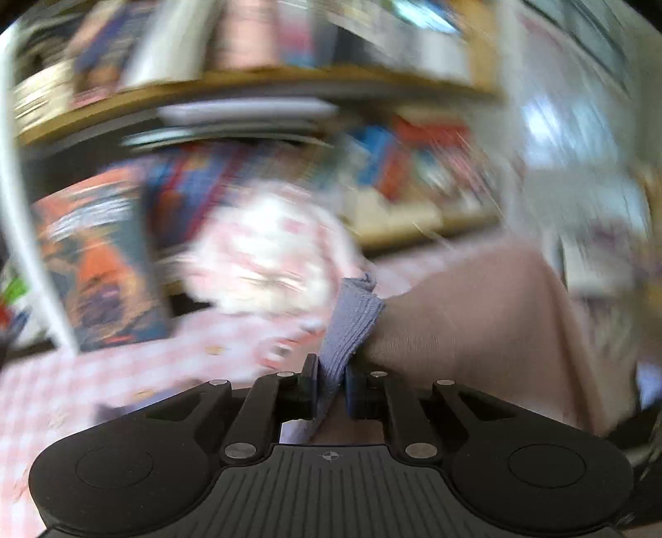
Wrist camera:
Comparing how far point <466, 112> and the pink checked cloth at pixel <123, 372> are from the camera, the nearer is the pink checked cloth at pixel <123, 372>.
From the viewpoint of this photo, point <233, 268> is 382mm away.
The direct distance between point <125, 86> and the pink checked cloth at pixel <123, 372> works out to 379mm.
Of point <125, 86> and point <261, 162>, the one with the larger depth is point <261, 162>.
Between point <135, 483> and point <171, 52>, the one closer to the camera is point <135, 483>.
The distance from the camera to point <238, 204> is 368mm.
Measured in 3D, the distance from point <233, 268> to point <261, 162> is 191mm.
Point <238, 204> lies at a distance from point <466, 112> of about 545mm.
